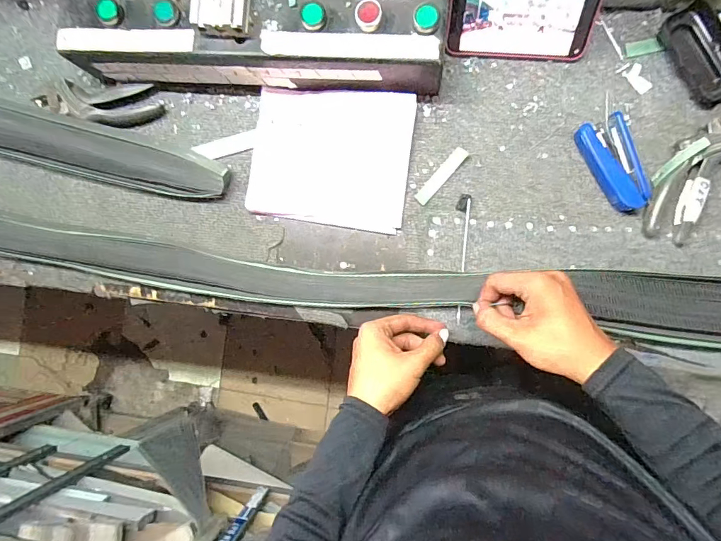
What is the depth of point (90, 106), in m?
0.539
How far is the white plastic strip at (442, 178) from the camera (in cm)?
51.6
